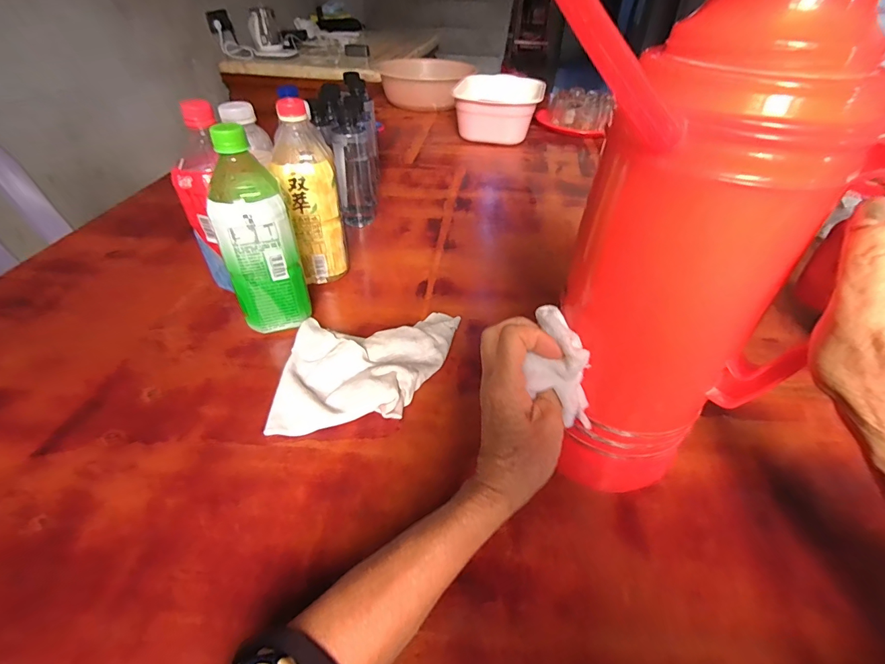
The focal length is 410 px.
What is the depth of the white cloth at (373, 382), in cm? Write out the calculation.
Edge pixels: (265, 435), (459, 318)
True span ≈ 24.8 cm
Span in pixels = √((459 - 265)² + (435 - 318)²) = 227 px
Depth = focal length · true span / span in pixels = 410 · 24.8 / 227 = 44.8 cm
